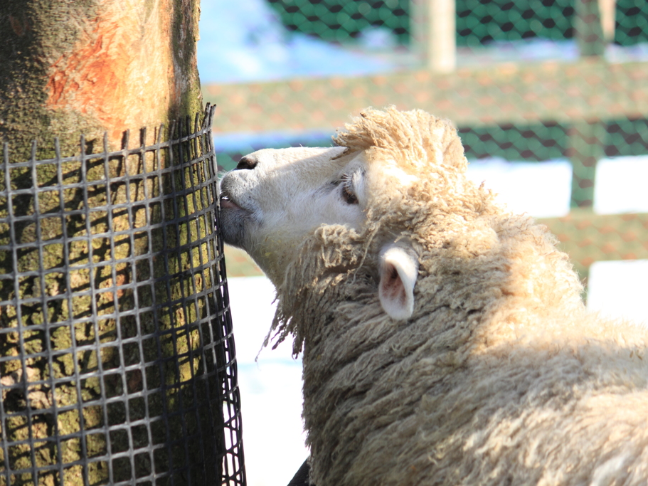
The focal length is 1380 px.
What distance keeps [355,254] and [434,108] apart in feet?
18.6

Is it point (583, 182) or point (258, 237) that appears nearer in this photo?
point (258, 237)

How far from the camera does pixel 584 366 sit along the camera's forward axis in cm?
277

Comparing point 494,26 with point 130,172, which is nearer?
point 130,172

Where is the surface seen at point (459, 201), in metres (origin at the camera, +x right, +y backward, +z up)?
(0.33, -3.33, 0.10)

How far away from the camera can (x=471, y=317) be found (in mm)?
3010

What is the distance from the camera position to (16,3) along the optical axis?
2600 mm

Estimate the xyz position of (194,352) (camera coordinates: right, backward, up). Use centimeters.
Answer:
(-29, -308, -24)

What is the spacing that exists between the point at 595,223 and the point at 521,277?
239 inches

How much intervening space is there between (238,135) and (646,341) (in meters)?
6.46

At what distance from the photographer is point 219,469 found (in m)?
3.27

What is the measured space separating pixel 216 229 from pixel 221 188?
488mm

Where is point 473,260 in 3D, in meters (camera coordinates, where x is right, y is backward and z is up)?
(0.34, -3.15, -0.04)

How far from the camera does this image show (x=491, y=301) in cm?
304

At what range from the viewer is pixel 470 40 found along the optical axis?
12.9 metres

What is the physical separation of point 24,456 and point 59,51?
0.80m

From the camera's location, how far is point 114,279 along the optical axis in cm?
278

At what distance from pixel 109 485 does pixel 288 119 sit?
6.16 m

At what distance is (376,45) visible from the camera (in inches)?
511

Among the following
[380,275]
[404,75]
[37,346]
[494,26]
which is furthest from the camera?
[494,26]

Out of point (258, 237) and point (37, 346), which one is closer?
point (37, 346)

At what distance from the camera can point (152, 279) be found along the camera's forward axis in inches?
113

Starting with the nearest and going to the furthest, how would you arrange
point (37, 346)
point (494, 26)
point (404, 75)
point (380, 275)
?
point (37, 346), point (380, 275), point (404, 75), point (494, 26)
